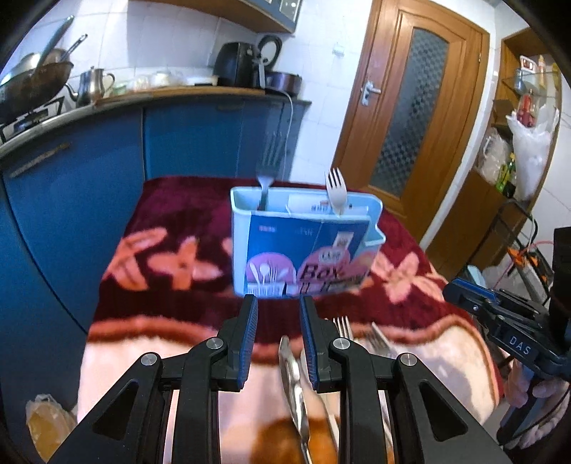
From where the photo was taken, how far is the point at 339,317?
252 mm

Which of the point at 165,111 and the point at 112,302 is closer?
the point at 112,302

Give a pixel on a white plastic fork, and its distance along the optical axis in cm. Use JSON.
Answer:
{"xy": [335, 191], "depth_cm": 26.4}

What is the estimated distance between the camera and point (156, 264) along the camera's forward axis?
26.4 centimetres

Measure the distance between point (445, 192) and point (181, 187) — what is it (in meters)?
1.597

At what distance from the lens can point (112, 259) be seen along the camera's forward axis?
0.813 feet

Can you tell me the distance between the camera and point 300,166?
1.597m

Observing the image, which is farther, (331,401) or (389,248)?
(389,248)

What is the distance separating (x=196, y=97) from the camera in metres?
0.509

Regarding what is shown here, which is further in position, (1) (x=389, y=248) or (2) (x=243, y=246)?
(1) (x=389, y=248)

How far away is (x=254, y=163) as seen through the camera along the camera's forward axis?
3.499 ft

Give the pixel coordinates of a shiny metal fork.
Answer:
(266, 178)

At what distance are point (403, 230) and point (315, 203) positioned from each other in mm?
304

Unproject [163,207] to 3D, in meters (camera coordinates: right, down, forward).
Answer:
(-0.212, -0.067, 0.356)

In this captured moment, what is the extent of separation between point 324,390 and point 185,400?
4.7cm

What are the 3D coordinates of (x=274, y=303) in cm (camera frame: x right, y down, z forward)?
(-0.7, 7.0, 25.1)

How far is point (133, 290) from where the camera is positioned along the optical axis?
22.1cm

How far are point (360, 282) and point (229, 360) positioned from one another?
10.42 inches

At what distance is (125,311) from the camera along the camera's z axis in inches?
7.76

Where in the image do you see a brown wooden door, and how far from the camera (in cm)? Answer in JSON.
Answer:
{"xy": [407, 107], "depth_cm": 103.6}
